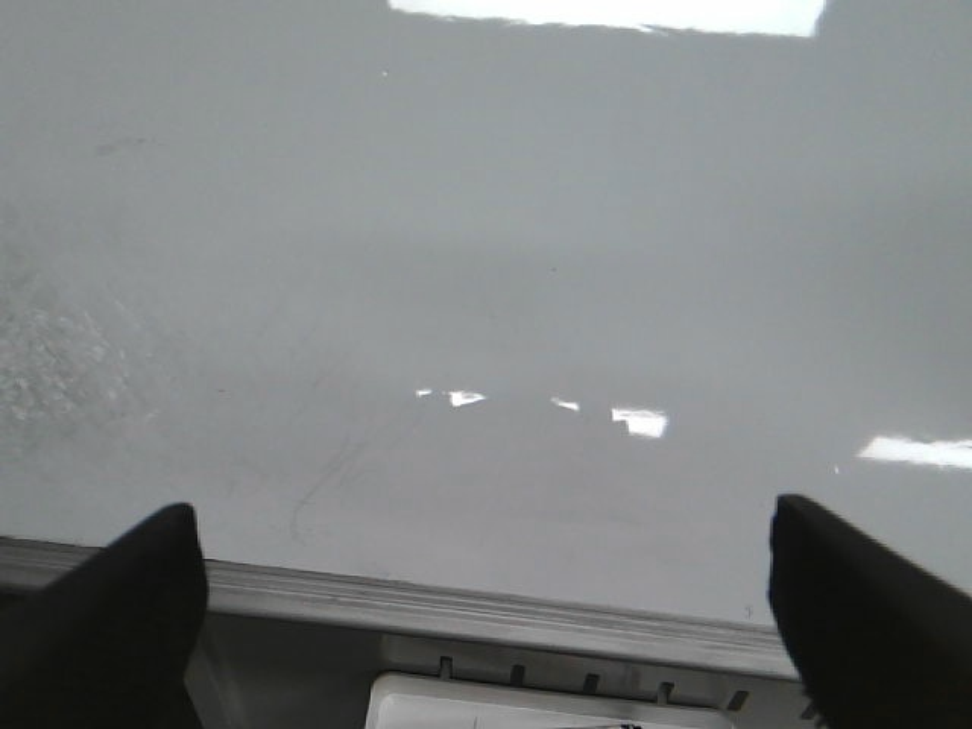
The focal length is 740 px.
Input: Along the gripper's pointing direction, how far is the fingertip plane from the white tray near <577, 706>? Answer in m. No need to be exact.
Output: approximately 0.22 m
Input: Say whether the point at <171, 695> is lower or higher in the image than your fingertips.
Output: lower
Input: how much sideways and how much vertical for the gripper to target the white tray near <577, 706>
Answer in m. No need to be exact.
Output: right by 0.05 m, down by 0.26 m
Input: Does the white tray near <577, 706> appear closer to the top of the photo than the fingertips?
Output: no
